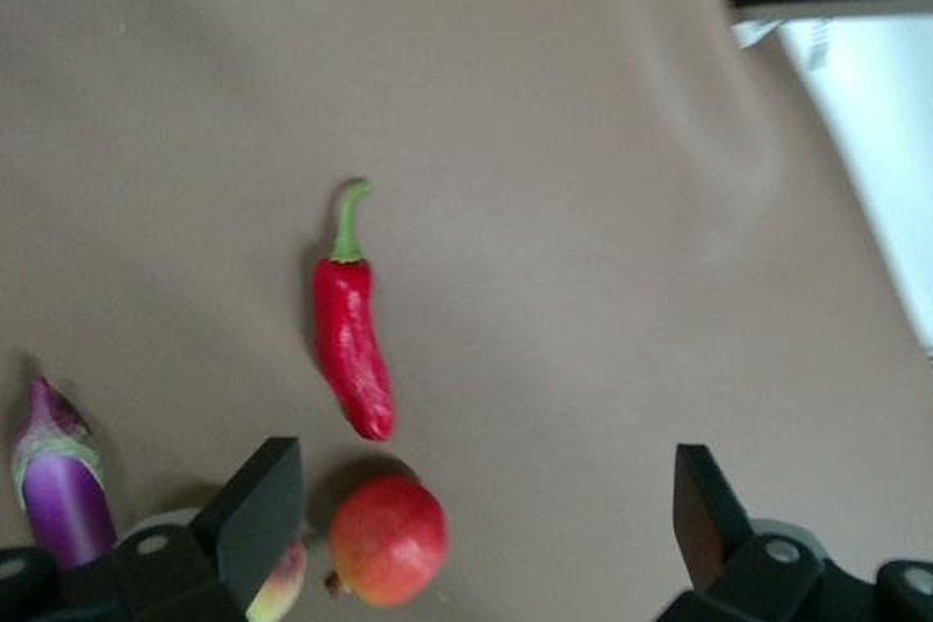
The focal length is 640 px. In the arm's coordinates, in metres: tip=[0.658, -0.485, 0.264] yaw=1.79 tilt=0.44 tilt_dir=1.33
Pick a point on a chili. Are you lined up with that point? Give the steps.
Chili: pixel (354, 344)
Going straight down, the gripper lands at: (350, 237)
Offset right in the image ≈ -0.006 m
Offset up in the image ≈ -0.060 m
Image right, in the arm's axes = (cos(yaw), sin(yaw)) = (cos(1.79), sin(1.79)) = (-0.217, 0.976)
Image up, in the arm's axes = (-sin(yaw), cos(yaw)) = (-0.976, -0.217)
Move = offset right × image right + offset up × image up = -0.006 × (-0.217, 0.976) + (-0.060) × (-0.976, -0.217) = (0.060, 0.007) m
New position = tip + move = (0.658, -0.485) + (0.060, 0.007) = (0.718, -0.478) m
Distance to move = √(0.060² + 0.007²) = 0.060 m
Lined up (within 0.02 m)? 0.060 ≥ 0.02, so no
